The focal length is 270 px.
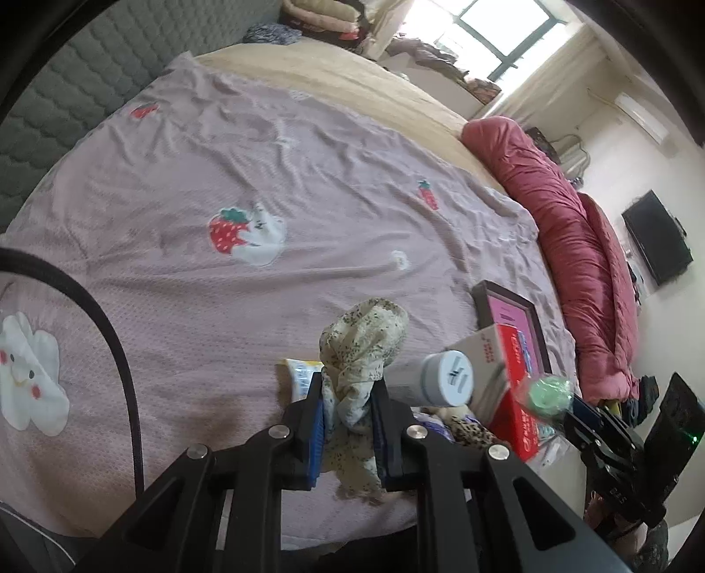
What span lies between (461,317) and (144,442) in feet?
1.421

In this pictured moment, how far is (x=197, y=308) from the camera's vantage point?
0.217m

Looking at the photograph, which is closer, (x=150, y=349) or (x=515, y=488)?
(x=515, y=488)

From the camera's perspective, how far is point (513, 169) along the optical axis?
88.9cm

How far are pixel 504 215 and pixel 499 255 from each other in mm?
250

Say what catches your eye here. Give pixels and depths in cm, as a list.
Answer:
- pink sheet [185, 308]: 21.2 cm
- white bottle [440, 378]: 20.1 cm
- floral cloth [361, 339]: 10.8 cm

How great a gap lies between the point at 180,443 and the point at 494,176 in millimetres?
1327

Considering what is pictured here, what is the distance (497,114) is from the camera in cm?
208.6

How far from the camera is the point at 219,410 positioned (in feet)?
0.640

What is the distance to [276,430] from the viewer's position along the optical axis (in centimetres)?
7.9

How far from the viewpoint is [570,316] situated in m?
0.697

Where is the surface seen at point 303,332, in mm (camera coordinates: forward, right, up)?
(264, -45, -25)

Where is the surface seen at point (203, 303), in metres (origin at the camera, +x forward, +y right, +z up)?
(0.222, -0.133, 0.004)

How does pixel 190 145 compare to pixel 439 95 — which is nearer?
pixel 190 145

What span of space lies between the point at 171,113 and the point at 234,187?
0.221 metres

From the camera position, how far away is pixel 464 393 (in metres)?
0.212

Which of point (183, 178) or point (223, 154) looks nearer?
point (183, 178)

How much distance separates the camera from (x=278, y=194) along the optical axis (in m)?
0.331
